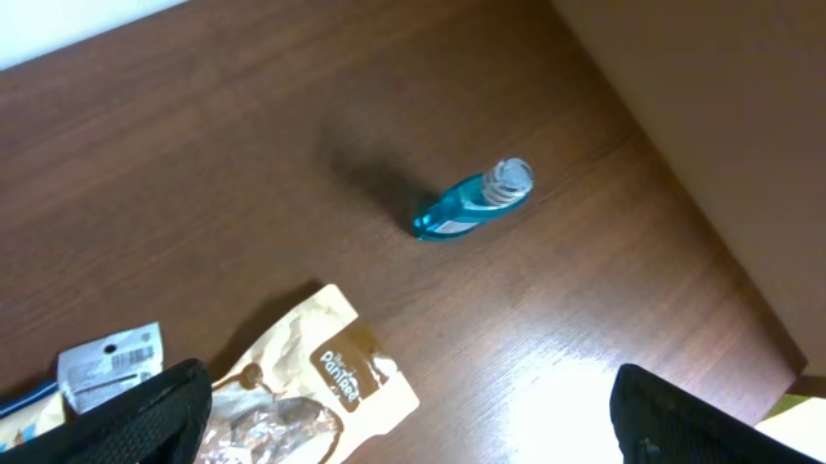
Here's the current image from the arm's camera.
- Would translating the gripper in the image's +x direction increase its horizontal distance from the blue bottle at x=492, y=192? Return a boolean.
- False
- Compared to the blue bottle at x=492, y=192, is the cream packet at x=314, y=393 more to the left or to the right in this photo?
- Left
- The barcode at x=138, y=355 left of the hand? Return a boolean.
- True
- Does pushing the gripper 100 millimeters ahead make its fingertips overshoot the cream packet at x=314, y=393? Return a boolean.
- False
- If you start at the blue bottle at x=492, y=192 and move toward the cream packet at x=314, y=393 in the picture, do you go down or up?
- Down
- To be placed on the barcode at x=138, y=355, does the blue bottle at x=492, y=192 have to go down or up in the frame?
- Down
